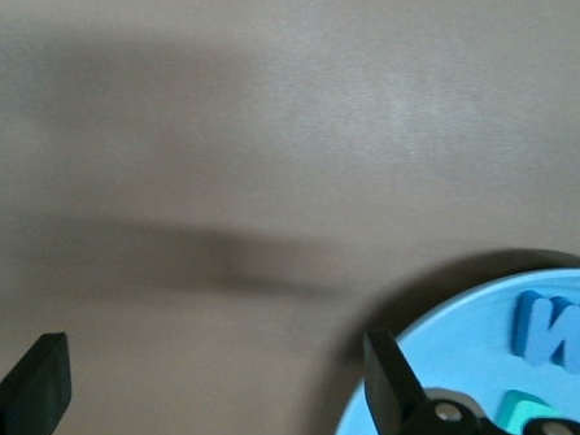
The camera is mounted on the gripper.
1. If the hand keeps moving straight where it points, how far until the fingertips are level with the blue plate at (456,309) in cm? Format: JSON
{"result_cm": 4.1}
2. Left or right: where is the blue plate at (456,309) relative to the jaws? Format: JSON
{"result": "right"}
